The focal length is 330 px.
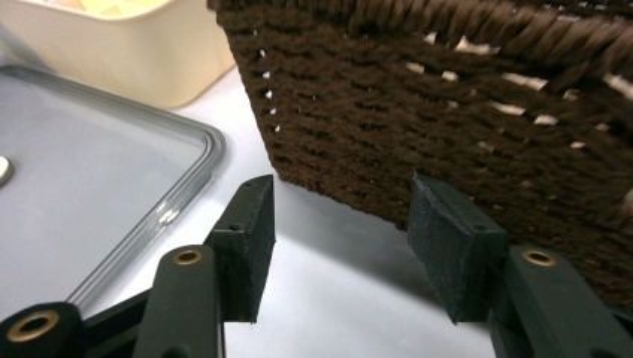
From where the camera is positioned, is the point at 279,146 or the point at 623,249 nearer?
the point at 623,249

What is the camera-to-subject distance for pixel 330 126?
146 mm

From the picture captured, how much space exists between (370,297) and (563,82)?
0.11 meters

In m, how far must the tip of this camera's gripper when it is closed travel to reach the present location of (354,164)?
0.05

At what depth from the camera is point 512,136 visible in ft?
0.33

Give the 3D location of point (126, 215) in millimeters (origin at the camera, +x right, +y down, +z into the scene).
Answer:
(-113, 22, 193)

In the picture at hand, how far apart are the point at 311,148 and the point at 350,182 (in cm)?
2.6

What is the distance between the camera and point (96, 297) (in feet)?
0.53

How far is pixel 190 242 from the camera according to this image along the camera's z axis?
178 mm

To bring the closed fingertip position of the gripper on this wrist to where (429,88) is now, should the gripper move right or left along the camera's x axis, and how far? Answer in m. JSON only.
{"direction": "right", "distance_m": 0.027}

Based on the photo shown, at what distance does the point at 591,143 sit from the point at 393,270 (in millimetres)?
96

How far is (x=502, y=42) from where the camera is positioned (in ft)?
0.26

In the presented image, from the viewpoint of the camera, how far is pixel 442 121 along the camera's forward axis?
11.1 centimetres

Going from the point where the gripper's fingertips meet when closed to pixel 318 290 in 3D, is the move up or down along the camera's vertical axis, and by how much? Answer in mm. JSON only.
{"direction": "down", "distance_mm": 47}

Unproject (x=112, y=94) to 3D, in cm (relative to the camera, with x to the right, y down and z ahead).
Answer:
(-17.2, -7.1, 27.3)

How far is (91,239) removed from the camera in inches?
7.26

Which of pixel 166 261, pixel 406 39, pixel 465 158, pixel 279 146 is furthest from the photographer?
pixel 279 146

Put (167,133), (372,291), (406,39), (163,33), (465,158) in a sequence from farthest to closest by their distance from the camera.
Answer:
(167,133)
(163,33)
(372,291)
(465,158)
(406,39)

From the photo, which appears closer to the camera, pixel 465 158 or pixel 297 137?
pixel 465 158

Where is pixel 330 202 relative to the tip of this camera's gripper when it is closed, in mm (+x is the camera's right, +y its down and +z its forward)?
(0, 7, 75)

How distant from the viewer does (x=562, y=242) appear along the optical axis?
121 mm

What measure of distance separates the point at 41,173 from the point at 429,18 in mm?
263

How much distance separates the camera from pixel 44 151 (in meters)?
0.24

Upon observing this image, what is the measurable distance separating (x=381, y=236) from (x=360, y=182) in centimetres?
3.2

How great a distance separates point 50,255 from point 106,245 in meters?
0.03

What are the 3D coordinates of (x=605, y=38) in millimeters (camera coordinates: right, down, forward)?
(62, -30, 69)

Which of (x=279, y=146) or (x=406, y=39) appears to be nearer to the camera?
(x=406, y=39)
